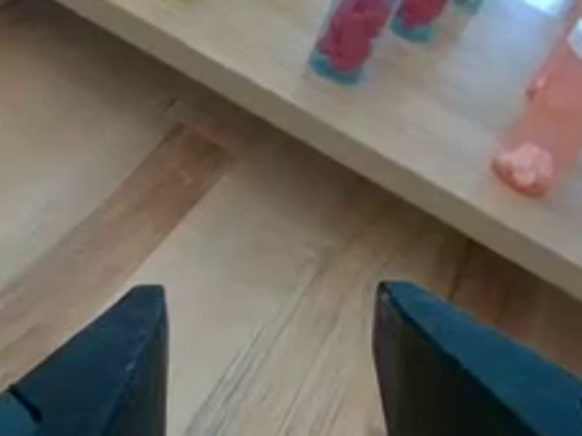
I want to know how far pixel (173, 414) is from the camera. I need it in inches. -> 9.3
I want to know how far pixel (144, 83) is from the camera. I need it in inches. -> 13.4
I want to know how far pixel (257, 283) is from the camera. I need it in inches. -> 11.2
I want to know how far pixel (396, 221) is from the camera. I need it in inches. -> 13.2
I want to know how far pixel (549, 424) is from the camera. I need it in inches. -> 2.8
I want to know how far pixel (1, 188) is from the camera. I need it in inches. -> 10.6
